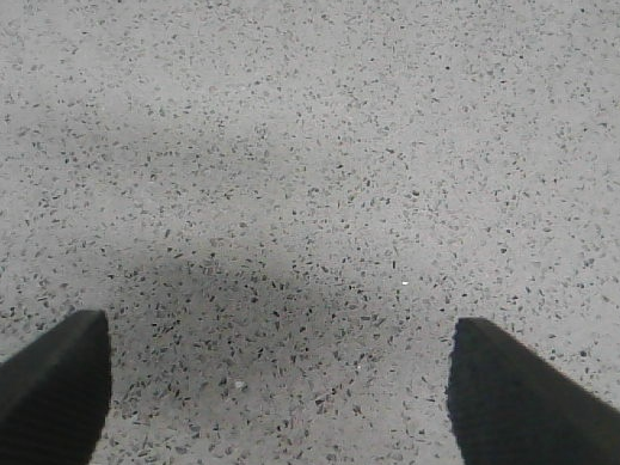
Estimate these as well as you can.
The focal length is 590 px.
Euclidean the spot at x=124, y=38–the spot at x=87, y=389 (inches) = 8.8
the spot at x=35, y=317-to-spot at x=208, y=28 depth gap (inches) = 2.5
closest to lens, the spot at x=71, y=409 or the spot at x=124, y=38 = spot at x=71, y=409
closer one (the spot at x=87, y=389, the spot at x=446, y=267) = spot at x=87, y=389
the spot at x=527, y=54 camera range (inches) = 12.1
